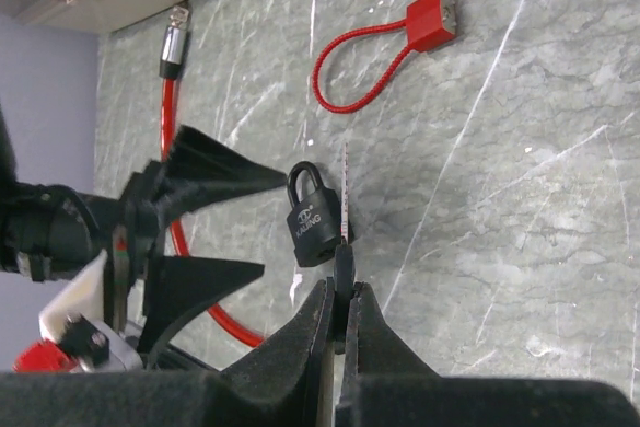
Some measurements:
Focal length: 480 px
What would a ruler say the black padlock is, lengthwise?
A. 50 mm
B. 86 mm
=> B
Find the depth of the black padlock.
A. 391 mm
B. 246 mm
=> A
